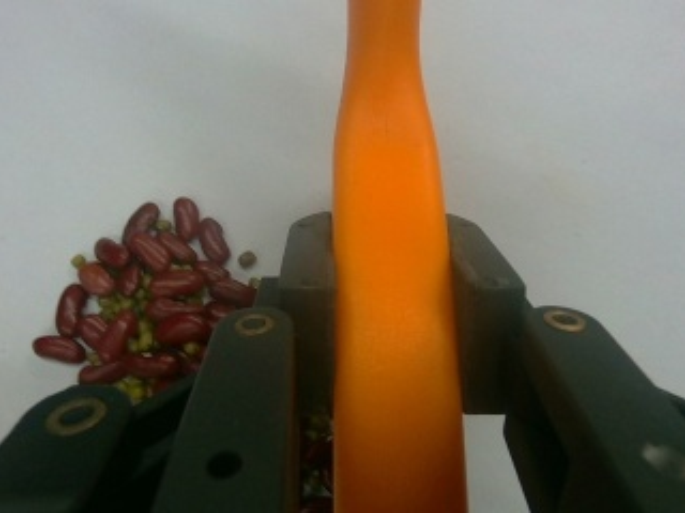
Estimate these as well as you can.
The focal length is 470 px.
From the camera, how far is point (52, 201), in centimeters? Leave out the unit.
15.1

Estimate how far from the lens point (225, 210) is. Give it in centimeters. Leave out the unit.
15.7

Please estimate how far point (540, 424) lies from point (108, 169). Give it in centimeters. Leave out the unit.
14.9

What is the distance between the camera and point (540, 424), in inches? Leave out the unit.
2.6

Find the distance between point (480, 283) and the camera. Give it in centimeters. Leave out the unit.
7.1

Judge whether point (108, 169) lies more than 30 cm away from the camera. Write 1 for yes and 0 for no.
0

